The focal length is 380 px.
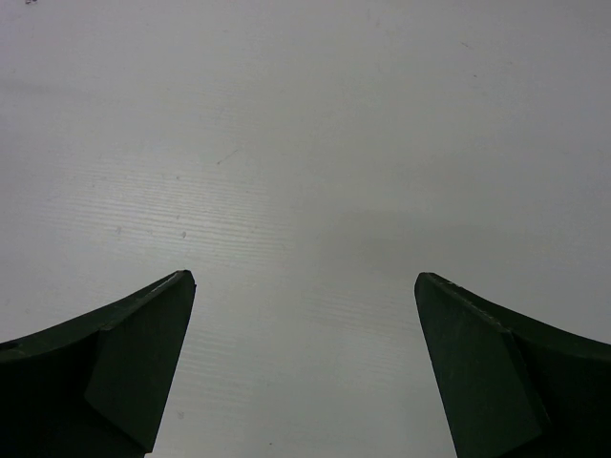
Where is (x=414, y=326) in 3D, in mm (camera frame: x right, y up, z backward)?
(84, -74, -279)

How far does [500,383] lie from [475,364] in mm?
12

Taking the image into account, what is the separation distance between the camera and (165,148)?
32.1 cm

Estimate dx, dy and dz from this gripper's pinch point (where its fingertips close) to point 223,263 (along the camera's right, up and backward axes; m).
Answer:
(-0.061, -0.007, -0.142)

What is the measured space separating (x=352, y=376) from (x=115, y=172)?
25.0cm

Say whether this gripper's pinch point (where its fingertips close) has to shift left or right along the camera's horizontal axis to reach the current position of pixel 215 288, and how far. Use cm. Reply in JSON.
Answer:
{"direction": "left", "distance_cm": 6.6}

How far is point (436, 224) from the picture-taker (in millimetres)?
304

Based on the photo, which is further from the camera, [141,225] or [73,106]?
[73,106]

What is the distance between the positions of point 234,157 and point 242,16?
155 millimetres

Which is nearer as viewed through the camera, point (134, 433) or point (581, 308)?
point (134, 433)

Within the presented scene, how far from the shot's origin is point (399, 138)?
1.073 ft

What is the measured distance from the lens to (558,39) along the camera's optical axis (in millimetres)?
363

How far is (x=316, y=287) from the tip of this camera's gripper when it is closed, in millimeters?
141

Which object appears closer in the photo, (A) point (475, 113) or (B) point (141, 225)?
(B) point (141, 225)

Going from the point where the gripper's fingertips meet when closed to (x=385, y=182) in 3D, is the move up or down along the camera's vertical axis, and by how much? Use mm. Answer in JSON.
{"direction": "up", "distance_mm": 58}

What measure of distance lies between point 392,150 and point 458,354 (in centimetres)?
24.2

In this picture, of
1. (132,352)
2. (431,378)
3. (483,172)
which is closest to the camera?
(132,352)

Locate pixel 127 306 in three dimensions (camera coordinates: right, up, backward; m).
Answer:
(-0.048, -0.022, -0.104)

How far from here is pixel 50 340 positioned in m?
0.08

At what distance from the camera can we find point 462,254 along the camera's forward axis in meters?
0.30

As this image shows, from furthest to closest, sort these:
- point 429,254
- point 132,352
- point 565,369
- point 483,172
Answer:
point 483,172 → point 429,254 → point 132,352 → point 565,369

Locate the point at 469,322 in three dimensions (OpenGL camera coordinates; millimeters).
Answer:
(44, -25, -100)

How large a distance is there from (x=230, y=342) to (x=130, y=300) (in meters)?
0.17

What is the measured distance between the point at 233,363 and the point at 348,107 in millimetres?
234

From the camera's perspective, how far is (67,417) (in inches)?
2.84

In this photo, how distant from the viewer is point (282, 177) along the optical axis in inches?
12.37

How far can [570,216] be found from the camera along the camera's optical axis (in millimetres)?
308
